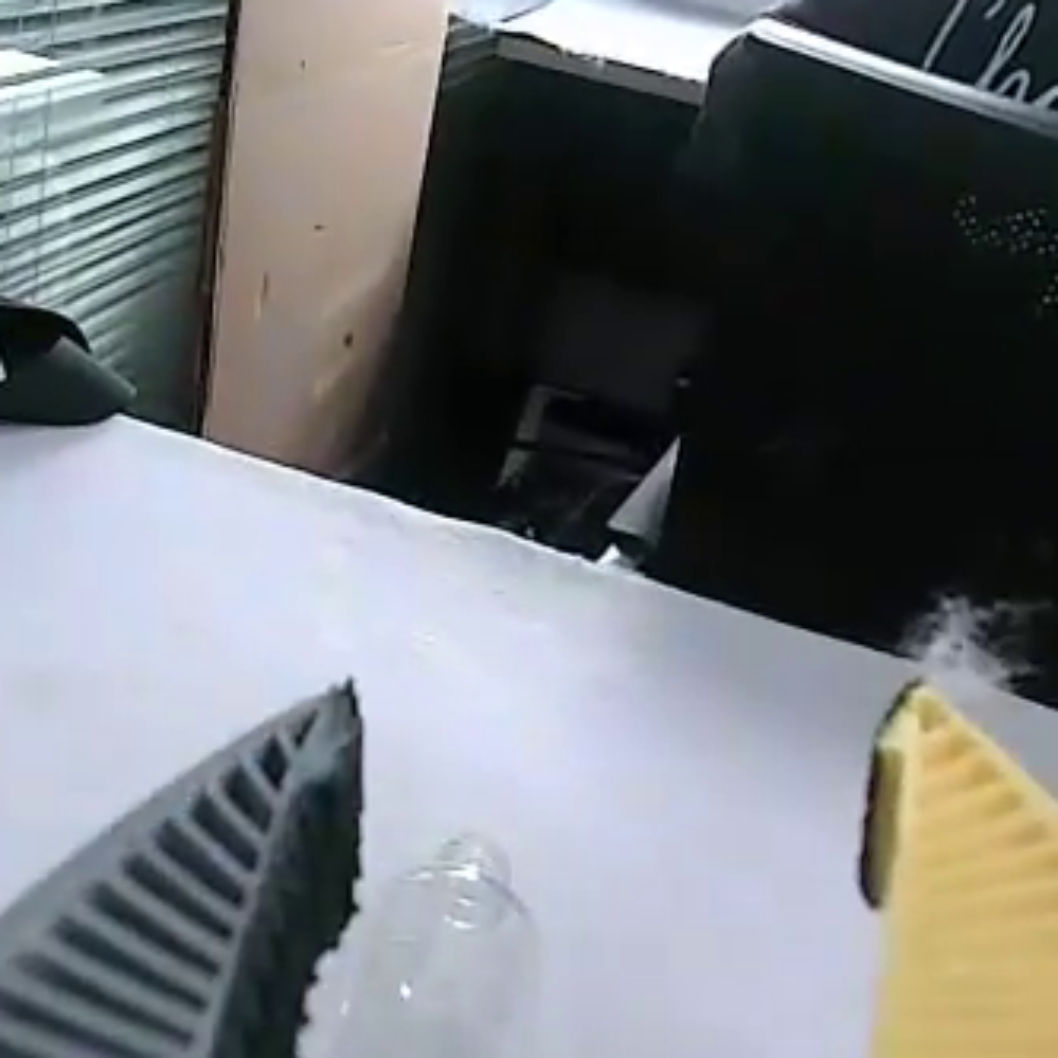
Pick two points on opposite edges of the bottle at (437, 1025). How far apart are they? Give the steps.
Real size ≈ 3.9 cm
Edge pixels: (344, 994), (506, 1049)
Apparent size = √((506 − 344)² + (1049 − 994)²) = 171 px
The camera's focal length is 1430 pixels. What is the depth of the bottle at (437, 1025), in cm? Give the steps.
Depth = focal length × real size ÷ apparent size = 1430 × 3.9 ÷ 171 = 32.6 cm
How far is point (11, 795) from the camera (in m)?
0.367
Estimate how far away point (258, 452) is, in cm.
122.4
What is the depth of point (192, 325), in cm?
108.3
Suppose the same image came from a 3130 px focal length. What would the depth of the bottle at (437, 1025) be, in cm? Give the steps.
Depth = focal length × real size ÷ apparent size = 3130 × 3.9 ÷ 171 = 71.4 cm
